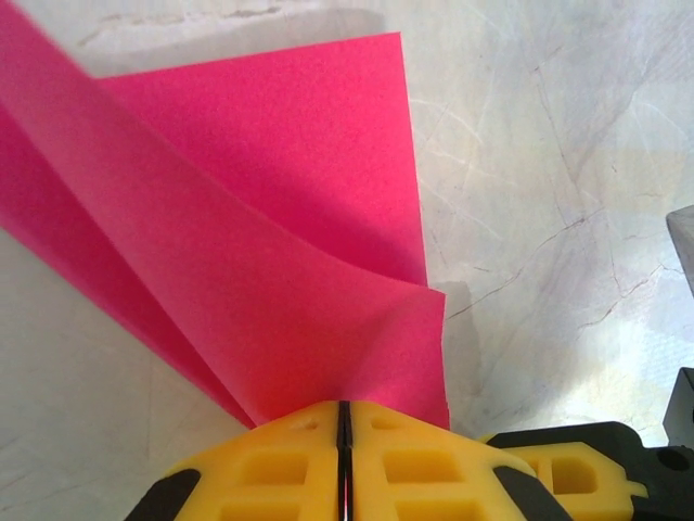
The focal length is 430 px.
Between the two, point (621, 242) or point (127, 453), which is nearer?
point (127, 453)

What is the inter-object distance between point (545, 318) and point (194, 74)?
134 mm

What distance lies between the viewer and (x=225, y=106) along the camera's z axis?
0.07 metres

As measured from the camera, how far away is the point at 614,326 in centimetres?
18.3

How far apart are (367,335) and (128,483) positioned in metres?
0.05

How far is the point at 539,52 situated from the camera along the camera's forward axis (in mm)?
113

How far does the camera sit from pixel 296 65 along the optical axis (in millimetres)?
74

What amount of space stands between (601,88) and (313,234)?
4.43 inches

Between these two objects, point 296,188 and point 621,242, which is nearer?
point 296,188

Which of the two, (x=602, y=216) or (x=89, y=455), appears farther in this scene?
(x=602, y=216)

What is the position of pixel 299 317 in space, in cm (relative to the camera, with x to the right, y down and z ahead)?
(-0.8, 1.1, 8.3)

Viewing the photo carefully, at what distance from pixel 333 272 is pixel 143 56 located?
48mm

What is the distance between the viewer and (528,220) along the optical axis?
0.420ft

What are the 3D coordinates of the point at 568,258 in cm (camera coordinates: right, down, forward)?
(7.9, -0.1, 14.7)

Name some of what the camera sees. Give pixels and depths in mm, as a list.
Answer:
- paper (271,218): 77 mm

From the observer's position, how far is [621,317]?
0.607 ft

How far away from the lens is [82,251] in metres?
0.06

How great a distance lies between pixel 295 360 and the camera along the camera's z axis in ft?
0.28
